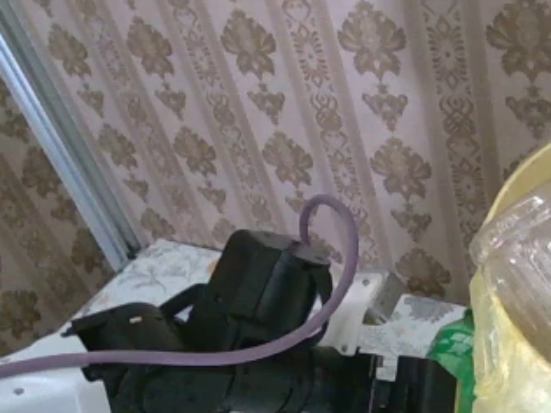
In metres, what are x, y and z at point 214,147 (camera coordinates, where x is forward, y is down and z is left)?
(0.829, -0.068, 0.071)

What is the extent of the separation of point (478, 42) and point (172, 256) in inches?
22.11

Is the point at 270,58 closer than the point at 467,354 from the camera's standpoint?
No

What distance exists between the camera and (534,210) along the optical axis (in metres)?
0.28

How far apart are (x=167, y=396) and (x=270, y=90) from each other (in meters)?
0.39

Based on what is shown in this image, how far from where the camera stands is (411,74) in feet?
2.00

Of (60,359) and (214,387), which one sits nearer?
(60,359)

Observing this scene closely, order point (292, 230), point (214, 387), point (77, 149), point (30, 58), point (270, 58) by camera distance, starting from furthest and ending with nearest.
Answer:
point (77, 149)
point (30, 58)
point (292, 230)
point (270, 58)
point (214, 387)

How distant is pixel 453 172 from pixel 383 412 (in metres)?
0.26

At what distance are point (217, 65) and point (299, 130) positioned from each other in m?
0.11

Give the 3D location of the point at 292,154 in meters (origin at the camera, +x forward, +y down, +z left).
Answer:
(0.760, -0.055, -0.021)

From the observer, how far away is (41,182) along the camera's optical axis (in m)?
0.96

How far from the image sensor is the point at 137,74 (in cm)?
82.8

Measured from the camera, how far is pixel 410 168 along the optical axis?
67.5 cm

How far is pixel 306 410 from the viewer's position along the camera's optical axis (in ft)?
1.58

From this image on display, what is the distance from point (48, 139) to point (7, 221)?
12.1 cm

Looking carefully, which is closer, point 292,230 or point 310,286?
point 310,286

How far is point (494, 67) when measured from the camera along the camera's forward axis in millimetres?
559

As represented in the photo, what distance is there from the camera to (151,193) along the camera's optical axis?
38.01 inches

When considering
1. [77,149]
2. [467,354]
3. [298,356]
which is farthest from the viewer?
[77,149]

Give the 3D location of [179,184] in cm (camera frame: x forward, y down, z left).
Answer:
(91.5, -2.7, 12.4)

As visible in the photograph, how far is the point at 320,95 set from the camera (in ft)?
2.25

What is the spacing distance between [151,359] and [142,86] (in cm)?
49.7
